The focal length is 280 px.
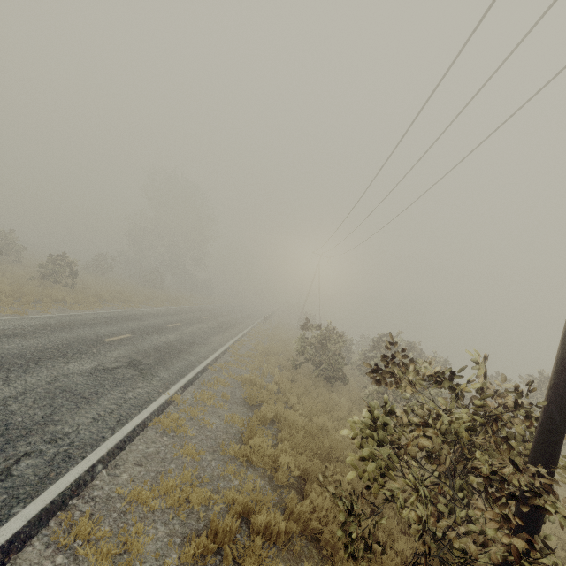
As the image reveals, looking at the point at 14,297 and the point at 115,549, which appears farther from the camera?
the point at 14,297

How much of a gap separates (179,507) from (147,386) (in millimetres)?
4190

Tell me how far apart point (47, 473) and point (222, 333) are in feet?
50.4

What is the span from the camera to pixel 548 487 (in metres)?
3.30

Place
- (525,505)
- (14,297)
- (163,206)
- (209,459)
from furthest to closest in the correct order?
1. (163,206)
2. (14,297)
3. (209,459)
4. (525,505)

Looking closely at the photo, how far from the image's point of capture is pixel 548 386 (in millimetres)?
3816

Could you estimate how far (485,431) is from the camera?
4.37 metres

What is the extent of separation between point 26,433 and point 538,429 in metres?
7.90

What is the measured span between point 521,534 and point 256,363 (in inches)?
476

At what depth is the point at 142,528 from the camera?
12.9 ft

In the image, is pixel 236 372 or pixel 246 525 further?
pixel 236 372

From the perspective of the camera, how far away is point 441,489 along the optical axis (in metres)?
4.61

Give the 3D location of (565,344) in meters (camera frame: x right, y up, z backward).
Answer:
(3.76, -0.82, -3.77)

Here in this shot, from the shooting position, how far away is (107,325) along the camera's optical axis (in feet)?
42.5

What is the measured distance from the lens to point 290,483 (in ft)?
18.9

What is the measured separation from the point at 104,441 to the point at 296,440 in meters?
4.22

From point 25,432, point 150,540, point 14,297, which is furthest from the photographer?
point 14,297

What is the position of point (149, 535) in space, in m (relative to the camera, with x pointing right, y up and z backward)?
(-1.86, -3.50, -3.93)

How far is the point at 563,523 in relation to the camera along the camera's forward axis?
9.61 feet

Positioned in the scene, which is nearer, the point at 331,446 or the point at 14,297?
the point at 331,446

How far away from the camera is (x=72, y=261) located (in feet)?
64.9
